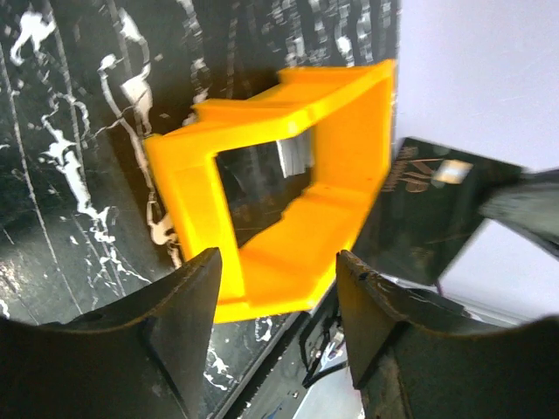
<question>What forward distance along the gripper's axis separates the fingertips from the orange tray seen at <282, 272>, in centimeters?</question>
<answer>About 3.5 centimeters.</answer>
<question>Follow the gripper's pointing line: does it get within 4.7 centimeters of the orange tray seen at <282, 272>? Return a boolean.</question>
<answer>false</answer>
